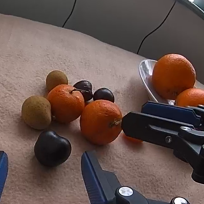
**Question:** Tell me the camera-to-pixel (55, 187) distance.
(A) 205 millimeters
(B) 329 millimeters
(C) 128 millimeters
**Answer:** (C) 128 millimeters

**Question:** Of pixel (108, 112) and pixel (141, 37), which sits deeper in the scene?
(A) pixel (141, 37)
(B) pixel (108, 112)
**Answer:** (A) pixel (141, 37)

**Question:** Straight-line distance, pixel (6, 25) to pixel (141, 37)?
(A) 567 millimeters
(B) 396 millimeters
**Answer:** (B) 396 millimeters

